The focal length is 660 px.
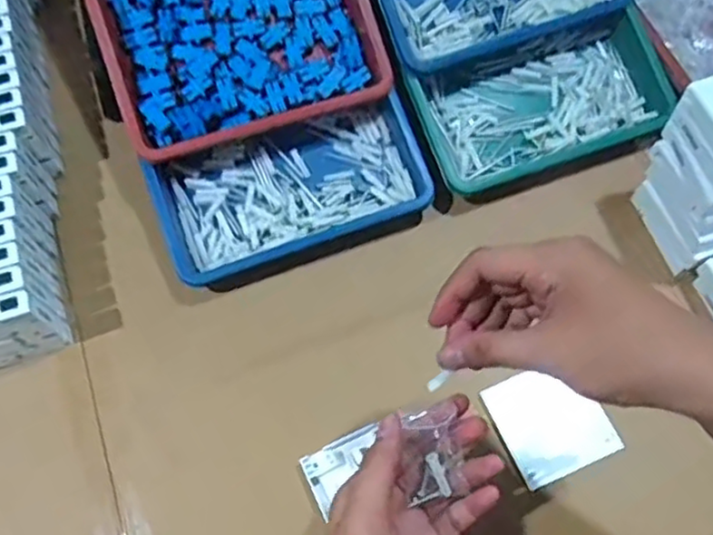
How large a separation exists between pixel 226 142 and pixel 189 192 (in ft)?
0.188

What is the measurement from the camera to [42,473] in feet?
1.769

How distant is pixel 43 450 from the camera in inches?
21.45

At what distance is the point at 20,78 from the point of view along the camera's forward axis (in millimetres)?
586

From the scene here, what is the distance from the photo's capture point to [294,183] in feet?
2.021

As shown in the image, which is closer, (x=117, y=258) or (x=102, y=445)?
(x=102, y=445)

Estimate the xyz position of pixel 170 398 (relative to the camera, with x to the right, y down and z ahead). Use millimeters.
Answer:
(-160, 112, 569)

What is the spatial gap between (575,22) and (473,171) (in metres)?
0.183

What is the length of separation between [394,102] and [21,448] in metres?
0.435

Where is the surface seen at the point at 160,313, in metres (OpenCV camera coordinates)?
(-0.174, 0.040, 0.586)

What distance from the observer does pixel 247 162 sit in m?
0.617

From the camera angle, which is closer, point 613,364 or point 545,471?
point 613,364

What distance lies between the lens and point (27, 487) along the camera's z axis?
536 mm

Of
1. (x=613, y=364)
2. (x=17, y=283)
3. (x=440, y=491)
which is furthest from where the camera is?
(x=17, y=283)

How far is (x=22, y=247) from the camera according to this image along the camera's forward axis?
1.737 feet

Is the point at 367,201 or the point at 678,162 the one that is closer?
the point at 678,162

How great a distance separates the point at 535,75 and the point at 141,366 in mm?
459

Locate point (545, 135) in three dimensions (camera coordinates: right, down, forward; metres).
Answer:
(0.182, -0.127, 0.639)

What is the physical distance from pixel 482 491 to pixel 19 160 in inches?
17.85

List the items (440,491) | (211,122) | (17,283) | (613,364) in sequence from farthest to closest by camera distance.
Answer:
(211,122) → (17,283) → (440,491) → (613,364)

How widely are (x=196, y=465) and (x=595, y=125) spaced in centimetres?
48.3

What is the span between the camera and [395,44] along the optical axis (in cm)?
60.3

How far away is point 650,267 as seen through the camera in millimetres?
607
